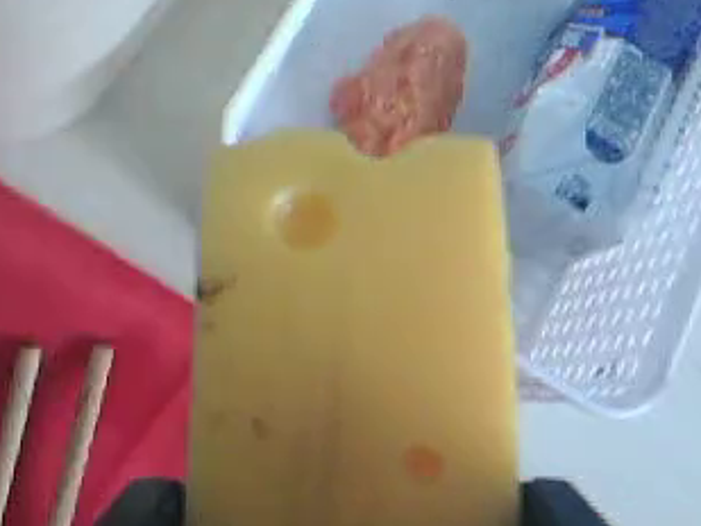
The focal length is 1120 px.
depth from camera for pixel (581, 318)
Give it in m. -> 0.386
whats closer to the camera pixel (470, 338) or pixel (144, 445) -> pixel (470, 338)
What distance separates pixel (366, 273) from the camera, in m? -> 0.111
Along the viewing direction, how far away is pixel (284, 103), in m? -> 0.395
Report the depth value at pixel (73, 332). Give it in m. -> 0.351
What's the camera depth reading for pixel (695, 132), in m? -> 0.384
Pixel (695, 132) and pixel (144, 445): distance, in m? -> 0.212
